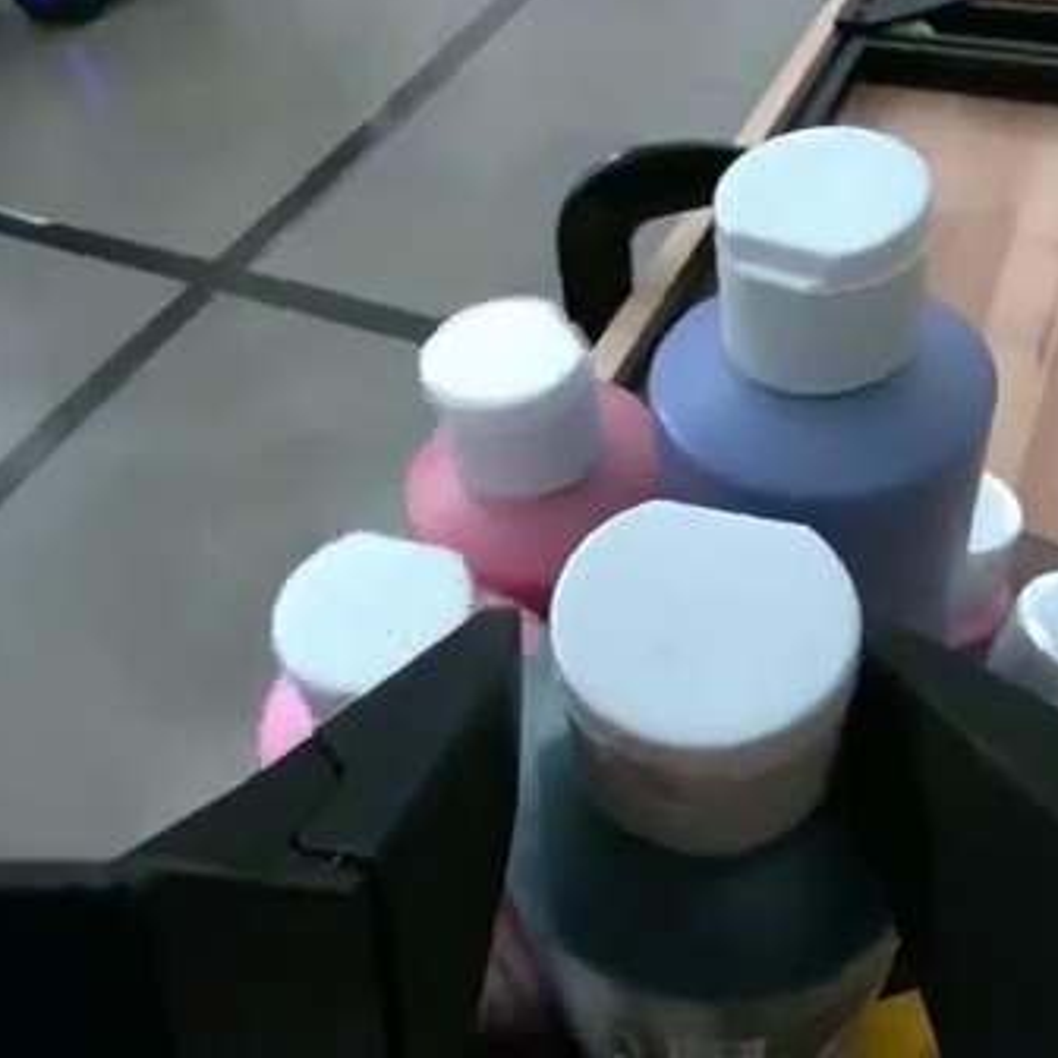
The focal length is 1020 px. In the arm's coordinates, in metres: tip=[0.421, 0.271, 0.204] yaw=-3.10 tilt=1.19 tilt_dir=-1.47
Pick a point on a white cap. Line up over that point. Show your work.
White cap: at (706, 634)
Going straight down, the gripper lands at: (689, 677)
Error right in the image ≈ 0.002 m
Error up in the image ≈ -0.008 m, after correcting for the viewing angle (in raw pixels, the point is above the landing spot)
Image right, in the arm's axes = (cos(yaw), sin(yaw)) = (cos(-3.10), sin(-3.10)) = (-0.999, -0.042)
Image up, in the arm's axes = (-sin(yaw), cos(yaw)) = (0.042, -0.999)
Move = error right * image right + error up * image up = 0.002 * (-0.999, -0.042) + (-0.008) * (0.042, -0.999) = (-0.002, 0.008) m
Goal = tip + move = (0.421, 0.271) + (-0.002, 0.008) = (0.419, 0.279) m
Length of the move = sqrt((-0.002)^2 + 0.008^2) = 0.008 m
Lined up before the move (within 0.02 m)? 0.008 < 0.02, so yes
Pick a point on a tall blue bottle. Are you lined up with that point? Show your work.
Tall blue bottle: at (820, 398)
Going straight down, the gripper lands at: (689, 677)
Error right in the image ≈ 0.020 m
Error up in the image ≈ 0.042 m
Image right, in the arm's axes = (cos(yaw), sin(yaw)) = (cos(-3.10), sin(-3.10)) = (-0.999, -0.042)
Image up, in the arm's axes = (-sin(yaw), cos(yaw)) = (0.042, -0.999)
Move = error right * image right + error up * image up = 0.020 * (-0.999, -0.042) + 0.042 * (0.042, -0.999) = (-0.018, -0.043) m
Goal = tip + move = (0.421, 0.271) + (-0.018, -0.043) = (0.403, 0.228) m
Length of the move = sqrt((-0.018)^2 + (-0.043)^2) = 0.047 m
Lined up (within 0.02 m)? 0.047 >= 0.02, so no
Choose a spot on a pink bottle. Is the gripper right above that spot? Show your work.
Pink bottle: at (511, 442)
Going straight down, the gripper lands at: (689, 677)
Error right in the image ≈ -0.025 m
Error up in the image ≈ 0.055 m
Image right, in the arm's axes = (cos(yaw), sin(yaw)) = (cos(-3.10), sin(-3.10)) = (-0.999, -0.042)
Image up, in the arm's axes = (-sin(yaw), cos(yaw)) = (0.042, -0.999)
Move = error right * image right + error up * image up = -0.025 * (-0.999, -0.042) + 0.055 * (0.042, -0.999) = (0.027, -0.054) m
Goal = tip + move = (0.421, 0.271) + (0.027, -0.054) = (0.448, 0.217) m
Length of the move = sqrt(0.027^2 + (-0.054)^2) = 0.060 m
Lined up (within 0.02 m)? 0.060 >= 0.02, so no
